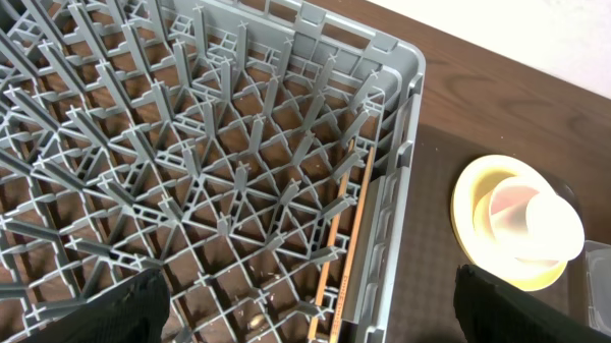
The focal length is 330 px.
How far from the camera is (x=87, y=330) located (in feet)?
0.238

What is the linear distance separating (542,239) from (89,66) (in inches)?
22.32

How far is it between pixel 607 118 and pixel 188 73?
0.710 m

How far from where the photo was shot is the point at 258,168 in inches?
15.86

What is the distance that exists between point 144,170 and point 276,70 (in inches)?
8.02

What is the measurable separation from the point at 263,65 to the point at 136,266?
0.286 meters

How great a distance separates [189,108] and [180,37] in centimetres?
10.9

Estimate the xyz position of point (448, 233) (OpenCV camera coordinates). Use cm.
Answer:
(19.0, 8.2, 43.8)

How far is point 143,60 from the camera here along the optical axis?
38.4 cm

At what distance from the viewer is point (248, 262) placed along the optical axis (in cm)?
36.5

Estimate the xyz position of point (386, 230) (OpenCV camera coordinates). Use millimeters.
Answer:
(82, 60, 337)

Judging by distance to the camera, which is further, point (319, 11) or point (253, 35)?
point (253, 35)

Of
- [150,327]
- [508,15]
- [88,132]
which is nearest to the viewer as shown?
[150,327]

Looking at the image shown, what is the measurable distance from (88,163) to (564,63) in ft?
2.433

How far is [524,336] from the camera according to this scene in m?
0.071

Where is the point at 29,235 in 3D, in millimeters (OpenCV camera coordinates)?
(-270, 63, 322)

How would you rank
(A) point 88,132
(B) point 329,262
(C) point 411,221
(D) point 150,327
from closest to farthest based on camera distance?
(D) point 150,327 → (A) point 88,132 → (B) point 329,262 → (C) point 411,221

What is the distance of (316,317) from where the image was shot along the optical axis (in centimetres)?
34.9

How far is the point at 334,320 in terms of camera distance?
0.356 m

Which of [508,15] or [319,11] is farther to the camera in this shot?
[508,15]

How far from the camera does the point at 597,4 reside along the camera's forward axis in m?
0.465

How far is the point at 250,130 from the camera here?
42.0cm

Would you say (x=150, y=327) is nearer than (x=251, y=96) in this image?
Yes
